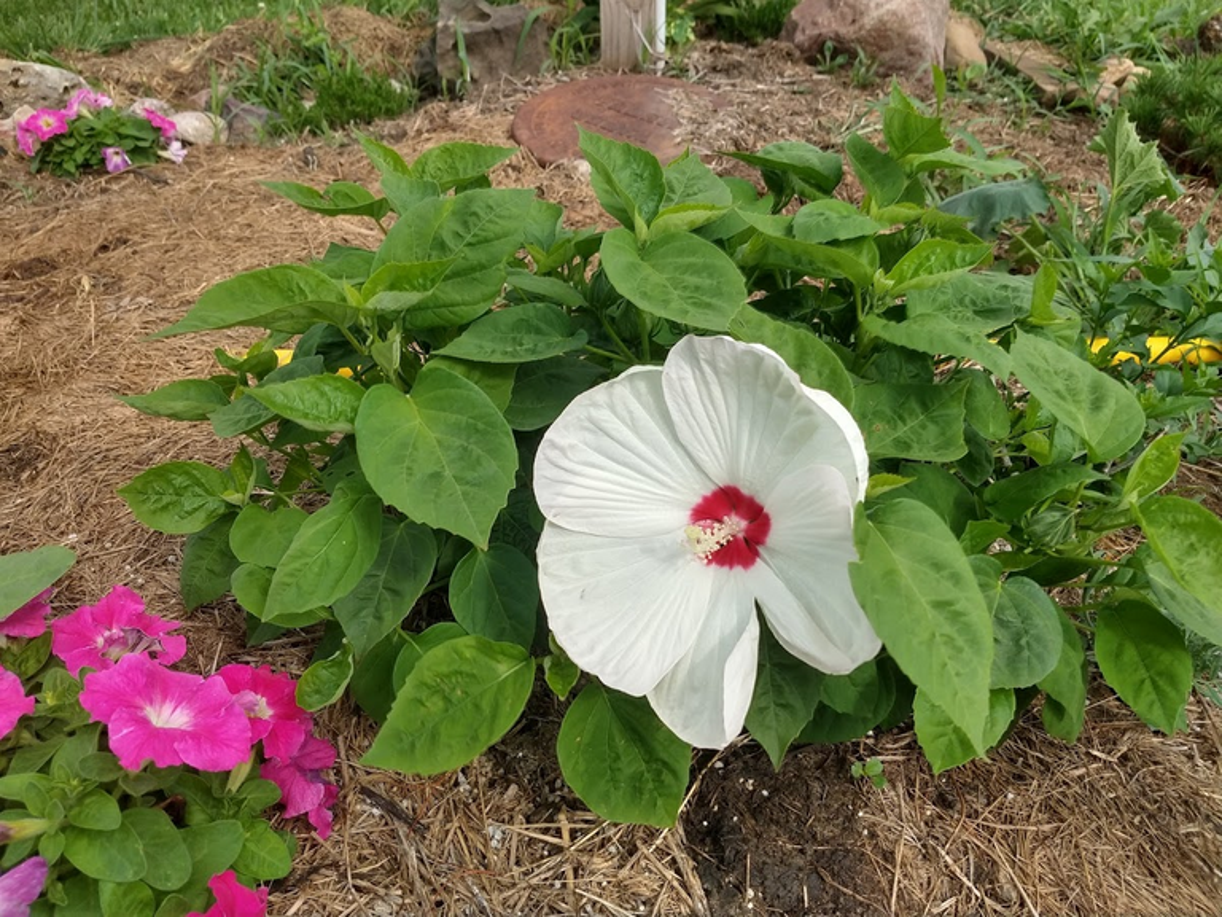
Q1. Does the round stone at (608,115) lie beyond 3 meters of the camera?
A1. no

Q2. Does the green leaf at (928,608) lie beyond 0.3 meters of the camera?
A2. yes

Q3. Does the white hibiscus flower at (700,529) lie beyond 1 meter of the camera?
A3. no

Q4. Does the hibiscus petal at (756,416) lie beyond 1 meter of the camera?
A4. no

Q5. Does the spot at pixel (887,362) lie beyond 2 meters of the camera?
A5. no

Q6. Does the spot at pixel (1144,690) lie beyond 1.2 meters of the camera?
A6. no

